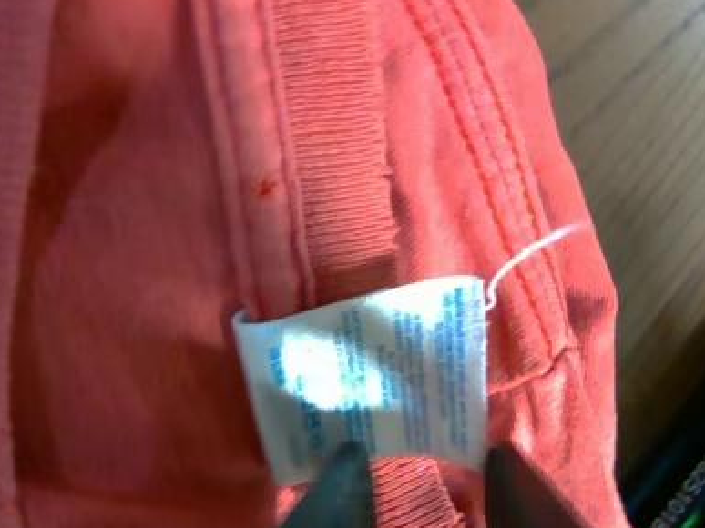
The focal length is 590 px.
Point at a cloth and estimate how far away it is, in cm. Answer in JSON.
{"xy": [188, 126], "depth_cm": 7.8}
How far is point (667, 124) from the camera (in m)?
0.181
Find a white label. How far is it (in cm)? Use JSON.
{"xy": [365, 368], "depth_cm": 8.6}
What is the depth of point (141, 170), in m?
0.078
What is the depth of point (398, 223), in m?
0.091
